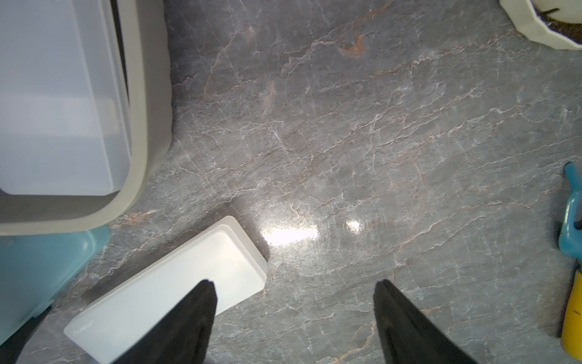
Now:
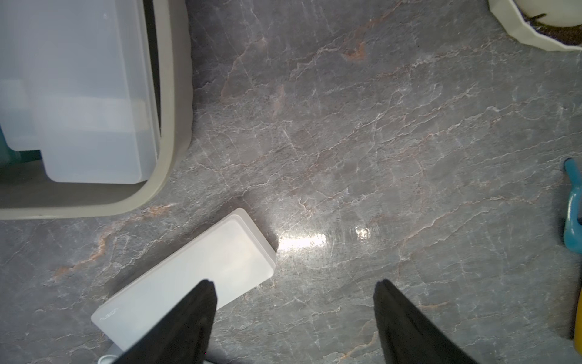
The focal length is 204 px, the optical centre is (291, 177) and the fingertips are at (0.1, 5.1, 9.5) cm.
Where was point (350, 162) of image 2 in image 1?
[346, 166]
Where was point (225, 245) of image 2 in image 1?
[211, 255]
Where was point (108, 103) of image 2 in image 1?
[69, 103]
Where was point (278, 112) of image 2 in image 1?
[268, 111]
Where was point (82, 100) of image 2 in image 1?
[37, 98]
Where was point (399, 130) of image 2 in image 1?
[398, 132]
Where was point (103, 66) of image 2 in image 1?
[58, 58]
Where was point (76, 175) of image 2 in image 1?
[36, 186]
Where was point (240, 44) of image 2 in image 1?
[225, 34]
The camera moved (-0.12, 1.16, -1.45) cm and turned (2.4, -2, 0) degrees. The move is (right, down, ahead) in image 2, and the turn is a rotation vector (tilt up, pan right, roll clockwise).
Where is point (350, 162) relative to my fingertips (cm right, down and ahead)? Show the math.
In image 1: (346, 166)
Lens distortion: small
Corrected for the turn = (346, 166) rotated by (-2.4, 2, 0) degrees = (354, 174)
Parallax in y = 174 - 162 = 12 px
Pixels from centre = 174 - 177 = -3 px
Depth = (focal length * move down - pixels from centre * move ahead) / parallax = (204 * 1.16 - (-3) * (-1.45)) / 12 = (236.64 - 4.35) / 12 = 232.29 / 12 = 19.4 cm
Right of the camera = (x - centre x) * depth / focal length = (350 - 291) * 19.4 / 204 = 5.6 cm
Down from the camera = (y - centre y) * depth / focal length = (162 - 177) * 19.4 / 204 = -1.4 cm
Offset = (right, down, depth) - fingertips = (5.6, -1.4, 19.4) - (0.1, 5.1, 9.5) = (5.5, -6.5, 9.9) cm
Between the fingers? no
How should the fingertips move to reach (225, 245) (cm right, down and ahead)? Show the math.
In image 1: (211, 255)
Lens distortion: small
Corrected for the turn = (211, 255) rotated by (-2.4, 2, 0) degrees = (218, 264)
Parallax in y = 264 - 245 = 19 px
Pixels from centre = 264 - 177 = 87 px
Depth = (focal length * move down - pixels from centre * move ahead) / parallax = (204 * 1.16 - 87 * (-1.45)) / 19 = (236.64 - (-126.15)) / 19 = 362.79 / 19 = 19.1 cm
Right of the camera ~ -6.3 cm
Down from the camera ~ 5.9 cm
Offset = (right, down, depth) - fingertips = (-6.3, 5.9, 19.1) - (0.1, 5.1, 9.5) = (-6.4, 0.8, 9.6) cm
Between the fingers? no
